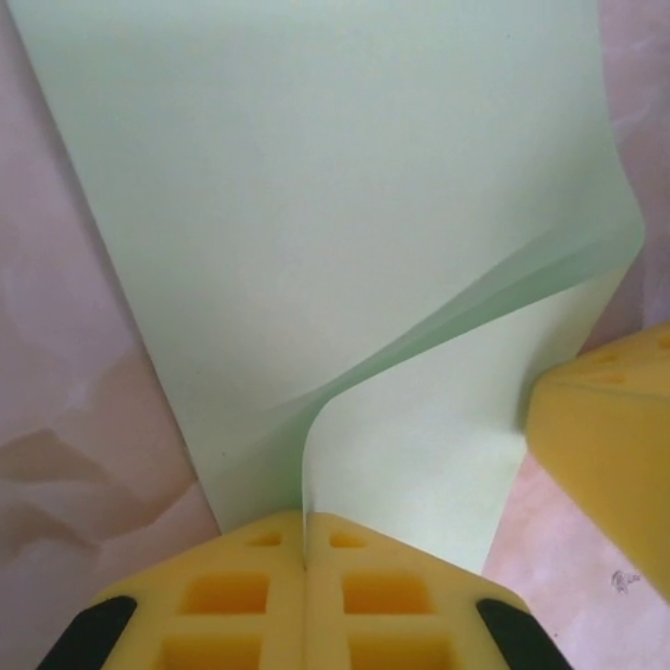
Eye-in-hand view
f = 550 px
| pre-approach fingertip alignment for the pale mint-green paper located at <334, 187> | Right: 0.4 cm; up: 5.6 cm |
| forward reach from the fingertips to the pale mint-green paper located at <334, 187> | 1.5 cm |
